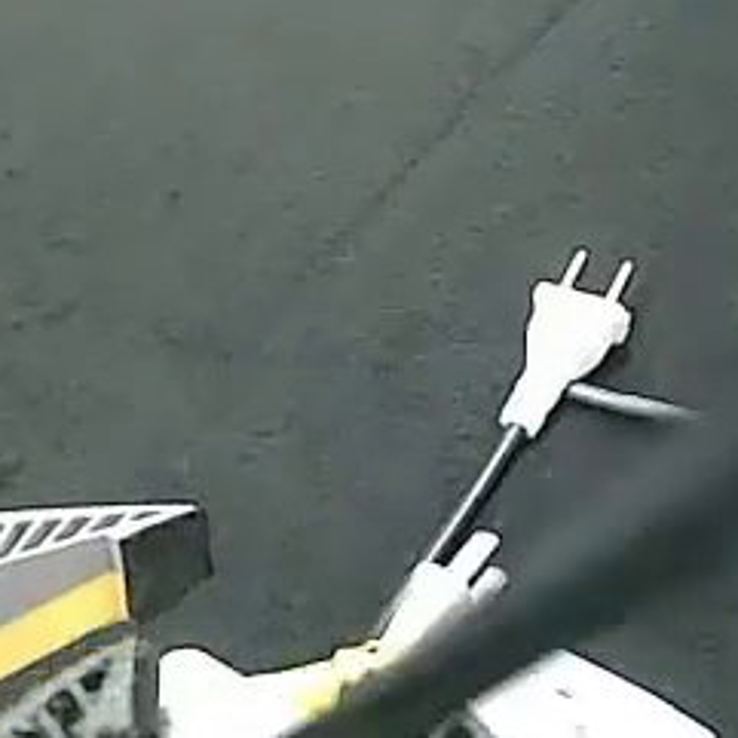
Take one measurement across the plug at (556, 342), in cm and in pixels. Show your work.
Real size ≈ 2.0 cm
Edge pixels: (525, 334), (604, 356)
Size in pixels = sqrt((604 - 525)^2 + (356 - 334)^2) = 82 px
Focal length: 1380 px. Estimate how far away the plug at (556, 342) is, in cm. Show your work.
Distance = focal length * real size / size in pixels = 1380 * 2.0 / 82 = 33.7 cm
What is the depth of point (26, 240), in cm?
38.0
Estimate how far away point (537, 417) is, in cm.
32.5
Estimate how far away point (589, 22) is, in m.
0.387
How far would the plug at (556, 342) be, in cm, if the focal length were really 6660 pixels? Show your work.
Distance = focal length * real size / size in pixels = 6660 * 2.0 / 82 = 162.4 cm
